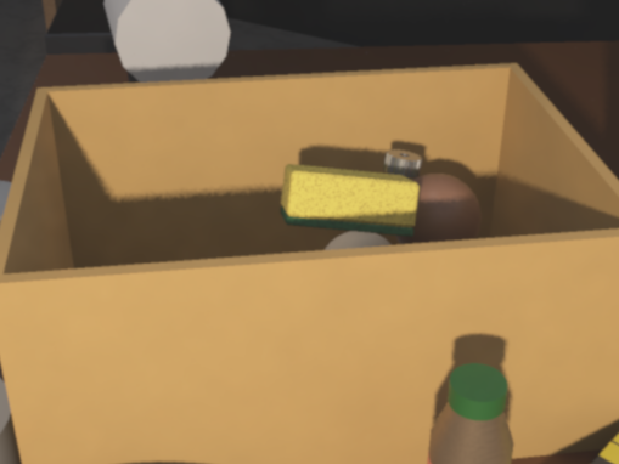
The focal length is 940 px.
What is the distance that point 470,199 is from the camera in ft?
2.253

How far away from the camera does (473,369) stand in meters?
0.499

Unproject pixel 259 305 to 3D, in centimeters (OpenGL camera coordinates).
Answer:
(-2.8, -4.1, -53.0)

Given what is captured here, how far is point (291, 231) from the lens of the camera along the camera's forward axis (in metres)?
0.806

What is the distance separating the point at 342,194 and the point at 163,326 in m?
0.165

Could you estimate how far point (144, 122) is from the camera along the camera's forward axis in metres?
0.733

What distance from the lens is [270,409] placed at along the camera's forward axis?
572 millimetres

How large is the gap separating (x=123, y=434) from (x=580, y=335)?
11.13 inches

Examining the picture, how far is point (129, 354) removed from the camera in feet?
1.755

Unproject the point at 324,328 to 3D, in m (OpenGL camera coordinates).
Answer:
(0.008, -0.056, -0.545)

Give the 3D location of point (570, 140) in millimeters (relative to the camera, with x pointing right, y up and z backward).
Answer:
(179, 63, -643)

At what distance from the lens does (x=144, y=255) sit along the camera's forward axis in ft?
2.619

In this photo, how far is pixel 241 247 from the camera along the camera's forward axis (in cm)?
80.7

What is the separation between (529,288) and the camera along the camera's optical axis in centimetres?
55.0

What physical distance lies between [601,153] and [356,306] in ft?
1.798
